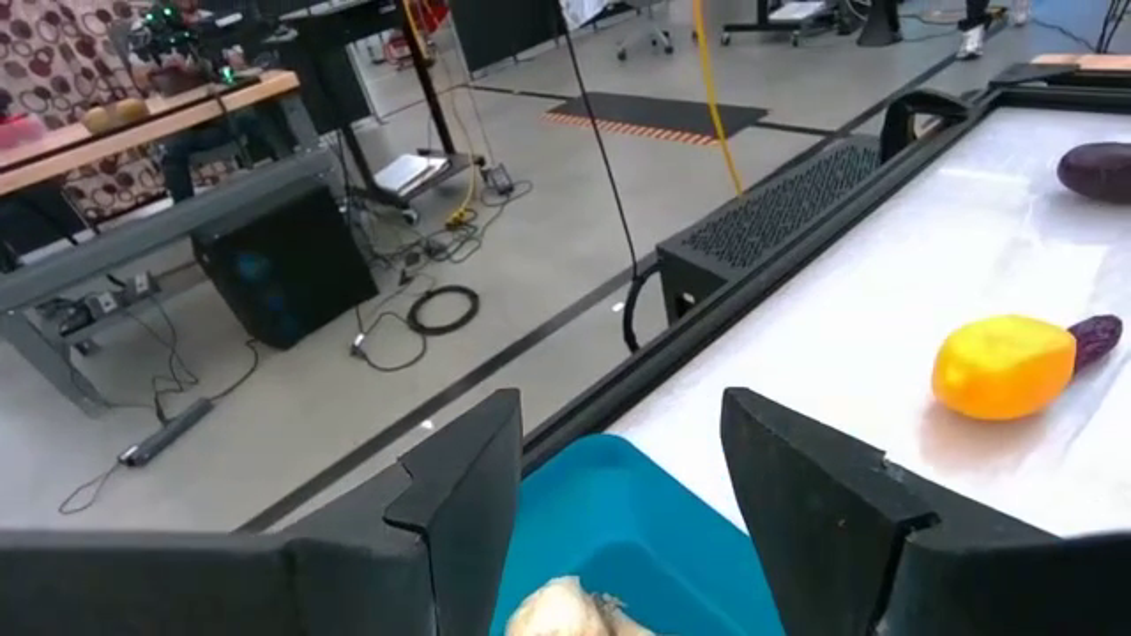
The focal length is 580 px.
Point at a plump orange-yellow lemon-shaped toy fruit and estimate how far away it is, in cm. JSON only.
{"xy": [1008, 355], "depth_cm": 28.2}
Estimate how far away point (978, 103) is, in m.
0.584
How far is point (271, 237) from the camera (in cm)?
207.1
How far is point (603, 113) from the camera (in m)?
3.625
